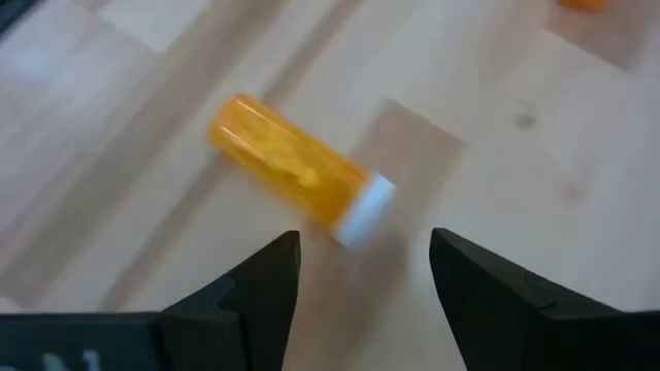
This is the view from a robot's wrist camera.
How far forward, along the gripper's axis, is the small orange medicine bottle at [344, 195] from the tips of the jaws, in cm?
Around 1.1 cm.

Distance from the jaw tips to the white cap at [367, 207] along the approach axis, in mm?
Around 7 mm.

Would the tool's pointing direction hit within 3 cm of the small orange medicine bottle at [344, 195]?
Yes.

